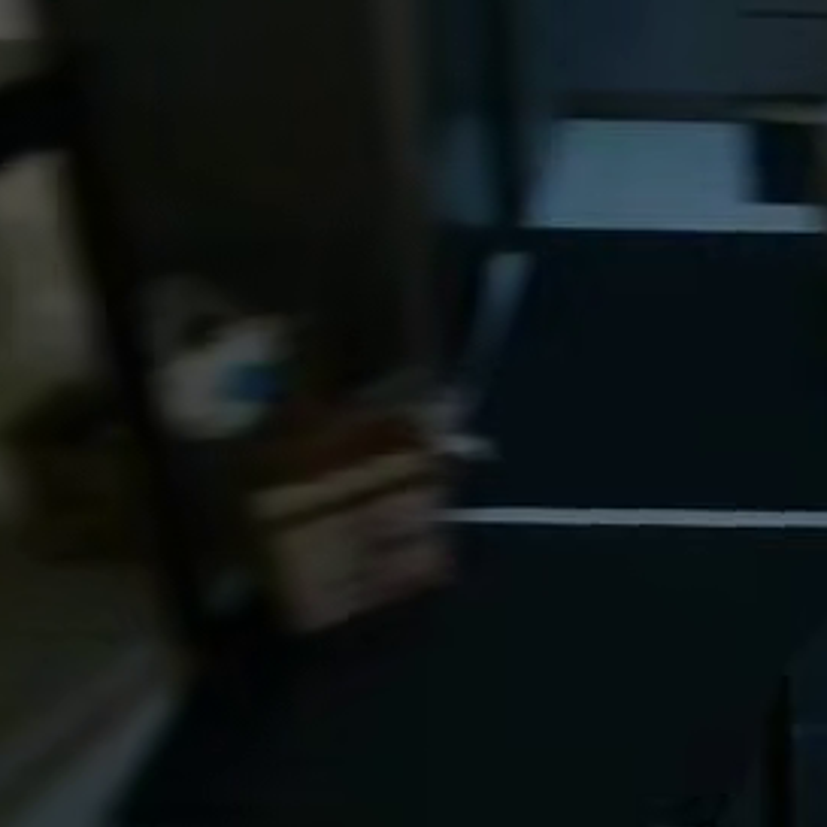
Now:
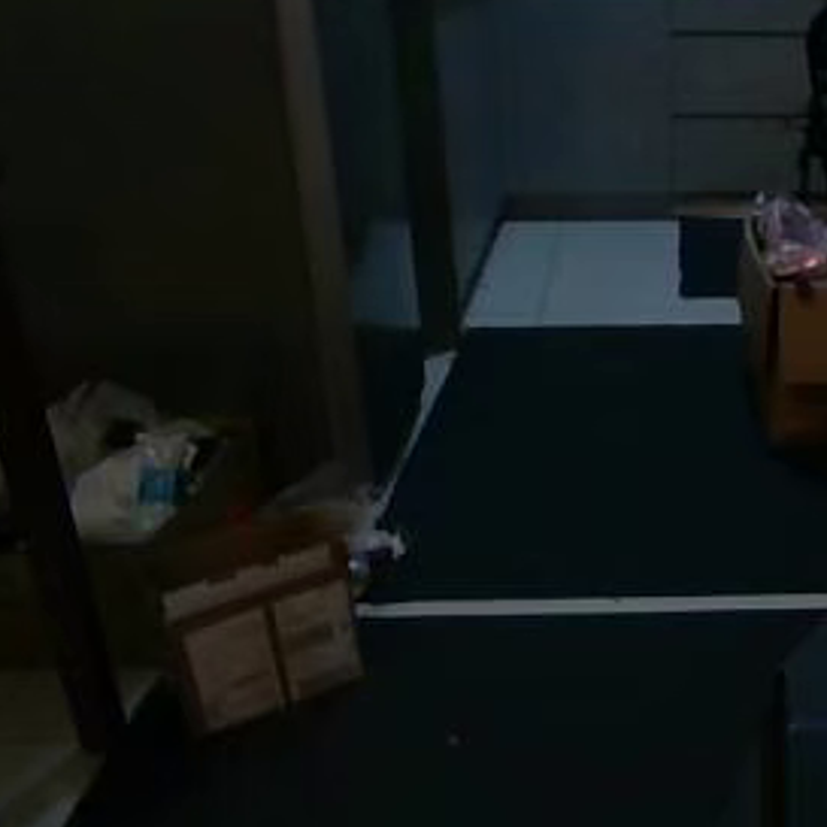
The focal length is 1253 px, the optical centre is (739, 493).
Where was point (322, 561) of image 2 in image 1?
[413, 465]
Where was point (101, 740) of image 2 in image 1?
[191, 638]
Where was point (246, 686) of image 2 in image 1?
[338, 588]
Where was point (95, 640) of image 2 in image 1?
[187, 538]
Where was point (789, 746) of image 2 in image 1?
on the gripper
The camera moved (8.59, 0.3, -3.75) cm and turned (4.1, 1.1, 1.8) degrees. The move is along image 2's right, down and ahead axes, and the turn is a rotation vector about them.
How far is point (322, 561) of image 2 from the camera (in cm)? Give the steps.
Same point in image 1: (413, 465)
Lens distortion: small
Corrected for the turn = (413, 465) rotated by (-4.1, -1.1, -1.8) degrees = (387, 566)
Shift in x = 387 - 322 = 65 px
Pixels from centre = 387 - 739 = -352 px
Depth = (focal length * move right - pixels from centre * move ahead) / shift = (1253 * 8.59 - (-352) * (-3.75)) / 65 = (10763.27 - 1320) / 65 = 9443.27 / 65 = 145.3 cm
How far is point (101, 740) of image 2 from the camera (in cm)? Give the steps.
Same point in image 1: (191, 638)
Lens distortion: small
Corrected for the turn = (191, 638) rotated by (-4.1, -1.1, -1.8) degrees = (162, 749)
Shift in x = 162 - 101 = 61 px
Pixels from centre = 162 - 739 = -577 px
Depth = (focal length * move right - pixels from centre * move ahead) / shift = (1253 * 8.59 - (-577) * (-3.75)) / 61 = (10763.27 - 2163.75) / 61 = 8599.52 / 61 = 141.0 cm
